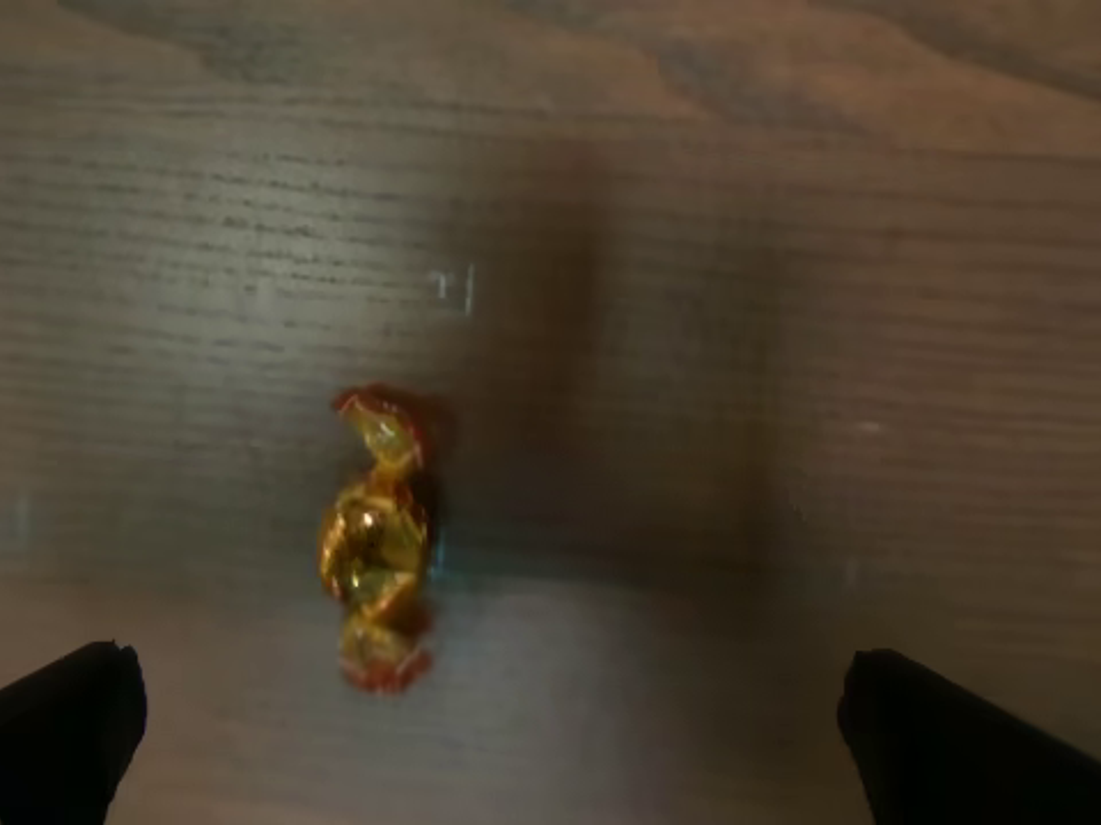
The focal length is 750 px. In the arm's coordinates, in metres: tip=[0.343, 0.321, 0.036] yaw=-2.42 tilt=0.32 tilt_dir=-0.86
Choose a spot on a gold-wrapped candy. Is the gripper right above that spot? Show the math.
Gold-wrapped candy: pixel (375, 546)
Going straight down, the gripper lands at: (504, 537)
Gap right in the picture ≈ -0.022 m
Gap up in the picture ≈ 0.002 m
Picture right, in the arm's axes = (cos(yaw), sin(yaw)) = (cos(-2.42), sin(-2.42)) = (-0.751, -0.661)
Picture up, in the arm's axes = (-sin(yaw), cos(yaw)) = (0.661, -0.751)
Move = gap right × picture right + gap up × picture up = -0.022 × (-0.751, -0.661) + 0.002 × (0.661, -0.751) = (0.018, 0.013) m
Goal = tip + move = (0.343, 0.321) + (0.018, 0.013) = (0.361, 0.334) m
Length of the move = √(0.018² + 0.013²) = 0.022 m
Lined up (within 0.02 m)? 0.022 ≥ 0.02, so no
